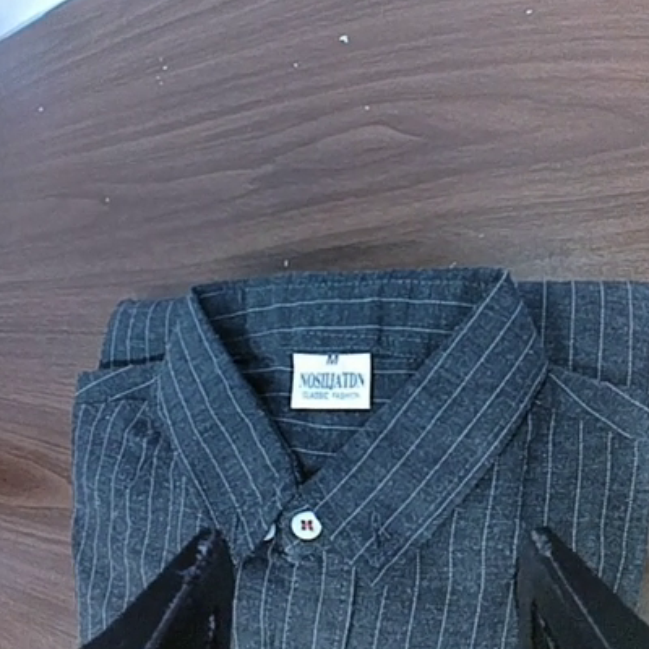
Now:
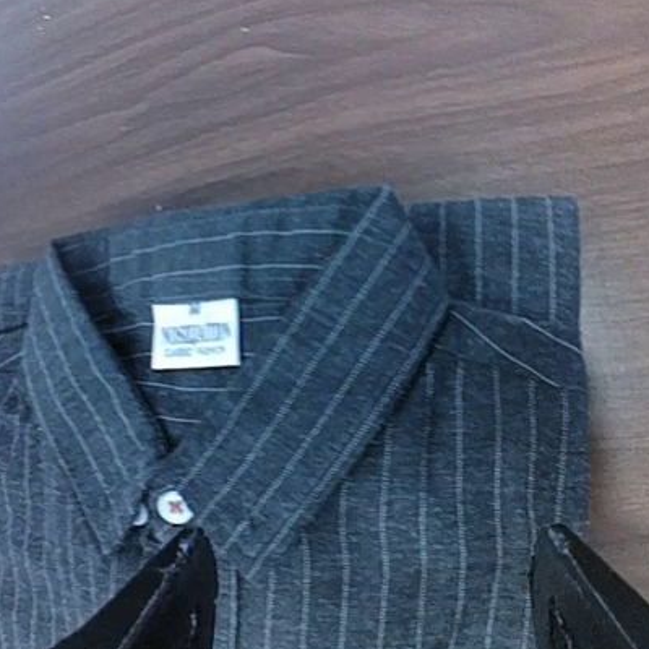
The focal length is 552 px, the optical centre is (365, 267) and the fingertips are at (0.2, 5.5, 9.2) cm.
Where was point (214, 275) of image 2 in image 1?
[352, 332]
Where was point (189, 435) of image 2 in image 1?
[327, 465]
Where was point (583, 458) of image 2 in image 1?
[647, 495]
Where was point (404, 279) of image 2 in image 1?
[516, 347]
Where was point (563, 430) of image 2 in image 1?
[633, 473]
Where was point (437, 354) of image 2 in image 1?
[536, 408]
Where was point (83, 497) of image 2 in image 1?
[215, 514]
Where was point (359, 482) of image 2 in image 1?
[468, 509]
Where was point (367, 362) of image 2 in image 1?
[484, 413]
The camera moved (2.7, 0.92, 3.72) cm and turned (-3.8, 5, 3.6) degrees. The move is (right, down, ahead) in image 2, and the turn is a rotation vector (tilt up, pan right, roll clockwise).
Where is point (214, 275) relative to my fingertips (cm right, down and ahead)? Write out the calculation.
Same point in image 1: (352, 332)
Lens distortion: small
Without the rotation = (352, 332) rotated by (3.8, -5, -3.6) degrees = (307, 298)
Parallax in x = 307 - 214 = 93 px
Pixels from centre = 307 - 365 = -58 px
Depth = (focal length * move right - pixels from centre * move ahead) / parallax = (552 * 2.7 - (-58) * 3.72) / 93 = (1490.4 - (-215.76)) / 93 = 1706.16 / 93 = 18.3 cm
Right of the camera = (x - centre x) * depth / focal length = (214 - 365) * 18.3 / 552 = -5.0 cm
Down from the camera = (y - centre y) * depth / focal length = (275 - 267) * 18.3 / 552 = 0.3 cm
Offset = (right, down, depth) - fingertips = (-5.0, 0.3, 18.3) - (0.2, 5.5, 9.2) = (-5.2, -5.2, 9.1) cm
Between the fingers? no
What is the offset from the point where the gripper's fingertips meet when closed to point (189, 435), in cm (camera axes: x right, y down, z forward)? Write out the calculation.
Same point in image 1: (327, 465)
Lens distortion: too large to triangulate
Depth: about 15.7 cm
Right of the camera: about -5.4 cm
Down from the camera: about 5.1 cm
Offset = (right, down, depth) - fingertips = (-5.4, 5.1, 15.7) - (0.2, 5.5, 9.2) = (-5.6, -0.4, 6.5) cm
Between the fingers? no
